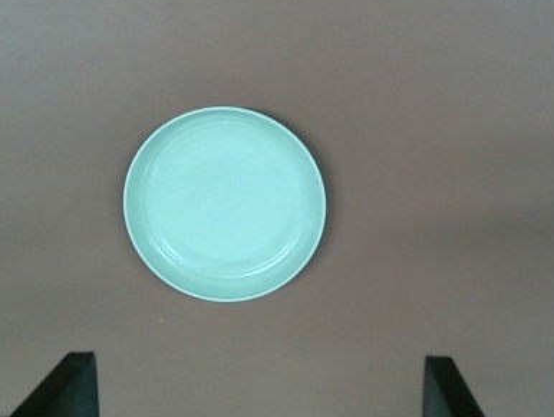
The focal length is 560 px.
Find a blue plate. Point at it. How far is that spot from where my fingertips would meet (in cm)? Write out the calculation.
Where the fingertips would meet: pixel (265, 368), depth ≈ 16.4 cm
Blue plate: pixel (223, 193), depth ≈ 56.4 cm
Ahead = object depth - fingertip depth = 56.4 - 16.4 = 40.0 cm
Right of the fingertips ≈ -6.9 cm
Down from the fingertips ≈ -3.2 cm
Straight-line distance = sqrt(ahead^2 + right^2 + down^2) = sqrt(40.0^2 + (-6.9)^2 + (-3.2)^2) = 40.7 cm
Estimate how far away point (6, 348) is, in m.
0.606
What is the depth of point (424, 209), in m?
0.572
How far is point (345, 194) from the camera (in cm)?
56.9
